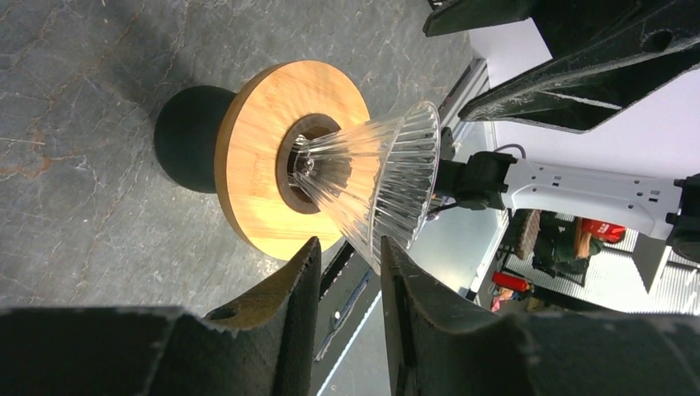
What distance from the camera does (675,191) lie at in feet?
1.346

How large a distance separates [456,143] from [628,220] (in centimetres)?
33.2

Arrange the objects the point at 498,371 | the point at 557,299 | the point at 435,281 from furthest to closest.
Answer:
the point at 557,299, the point at 435,281, the point at 498,371

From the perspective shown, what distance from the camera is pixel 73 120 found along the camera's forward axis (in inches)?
9.26

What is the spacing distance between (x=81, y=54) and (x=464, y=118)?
0.812 ft

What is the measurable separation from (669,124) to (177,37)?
784mm

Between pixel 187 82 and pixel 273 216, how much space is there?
0.164 meters

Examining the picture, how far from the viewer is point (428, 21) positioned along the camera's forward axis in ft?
0.638

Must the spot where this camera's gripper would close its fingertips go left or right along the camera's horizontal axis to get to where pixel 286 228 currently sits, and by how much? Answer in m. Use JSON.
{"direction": "left", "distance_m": 0.039}

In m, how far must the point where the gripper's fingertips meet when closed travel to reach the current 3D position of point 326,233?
0.091

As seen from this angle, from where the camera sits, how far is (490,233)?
1009 millimetres

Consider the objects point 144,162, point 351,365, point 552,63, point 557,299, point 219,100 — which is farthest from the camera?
point 557,299

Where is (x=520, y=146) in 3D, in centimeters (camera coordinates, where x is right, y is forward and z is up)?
(39.9, 85.9, 12.7)

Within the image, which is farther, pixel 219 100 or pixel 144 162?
pixel 219 100

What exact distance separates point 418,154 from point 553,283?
442.6 centimetres

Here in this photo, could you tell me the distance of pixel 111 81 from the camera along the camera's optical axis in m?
0.247

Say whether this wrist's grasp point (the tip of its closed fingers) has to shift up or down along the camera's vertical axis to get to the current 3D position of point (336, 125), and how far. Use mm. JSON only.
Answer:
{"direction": "up", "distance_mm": 64}

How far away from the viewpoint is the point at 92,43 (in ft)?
0.771

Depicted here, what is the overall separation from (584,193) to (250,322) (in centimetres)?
50.6

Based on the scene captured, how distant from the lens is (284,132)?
0.194 m

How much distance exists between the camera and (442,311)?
2.90 inches

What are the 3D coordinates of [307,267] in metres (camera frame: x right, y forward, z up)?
(-0.014, 0.107, -0.021)

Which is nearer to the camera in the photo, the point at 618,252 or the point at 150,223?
the point at 150,223

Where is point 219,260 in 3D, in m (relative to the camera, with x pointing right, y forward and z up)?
(-0.133, 0.346, -0.060)

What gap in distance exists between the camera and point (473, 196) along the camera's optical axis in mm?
544

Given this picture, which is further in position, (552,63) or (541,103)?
(541,103)

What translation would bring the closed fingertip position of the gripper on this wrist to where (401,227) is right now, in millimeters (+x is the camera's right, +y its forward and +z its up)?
(28, 54, 2)
